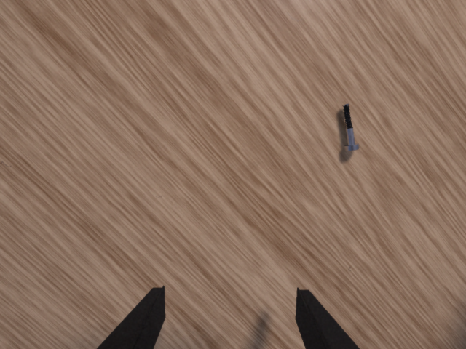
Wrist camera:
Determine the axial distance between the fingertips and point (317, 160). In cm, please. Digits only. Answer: 2.4
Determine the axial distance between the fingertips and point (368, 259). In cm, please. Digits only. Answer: 2.5
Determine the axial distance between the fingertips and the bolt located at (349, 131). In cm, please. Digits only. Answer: 2.0
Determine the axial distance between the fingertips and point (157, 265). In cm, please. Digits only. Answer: 2.4
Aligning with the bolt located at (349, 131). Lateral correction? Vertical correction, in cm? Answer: right: 5.0, up: 6.5
